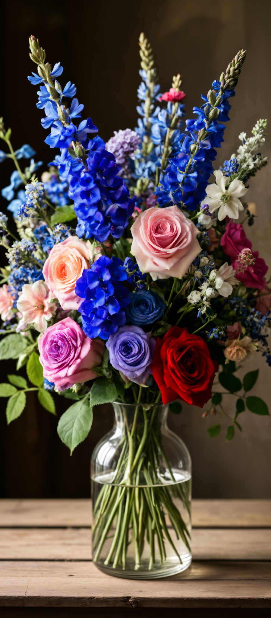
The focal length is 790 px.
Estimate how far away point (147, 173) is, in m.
1.01
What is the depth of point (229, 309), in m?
0.94
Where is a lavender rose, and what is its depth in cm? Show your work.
Position in the image: (68, 354)
Edge pixels: (57, 322), (80, 383)
Span in pixels = sqrt((80 - 57)^2 + (383 - 322)^2) = 65 px
True span: about 7.2 cm
Distance = focal length * true span / span in pixels = 790 * 7.2 / 65 = 87.5 cm
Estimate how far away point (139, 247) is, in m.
0.84
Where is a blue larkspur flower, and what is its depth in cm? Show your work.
Position in the image: (200, 164)
Edge pixels: (168, 205), (226, 90)
Span in pixels = sqrt((226 - 168)^2 + (205 - 90)^2) = 129 px
True span: about 14.1 cm
Distance = focal length * true span / span in pixels = 790 * 14.1 / 129 = 86.3 cm
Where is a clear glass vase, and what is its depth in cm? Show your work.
Position in the image: (140, 496)
Edge pixels: (139, 405), (142, 578)
Span in pixels = sqrt((142 - 139)^2 + (578 - 405)^2) = 173 px
True span: about 21.4 cm
Distance = focal length * true span / span in pixels = 790 * 21.4 / 173 = 97.7 cm
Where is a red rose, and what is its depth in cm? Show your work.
Position in the image: (183, 367)
Edge pixels: (171, 327), (195, 405)
Span in pixels = sqrt((195 - 171)^2 + (405 - 327)^2) = 82 px
True span: about 8.8 cm
Distance = focal length * true span / span in pixels = 790 * 8.8 / 82 = 84.8 cm
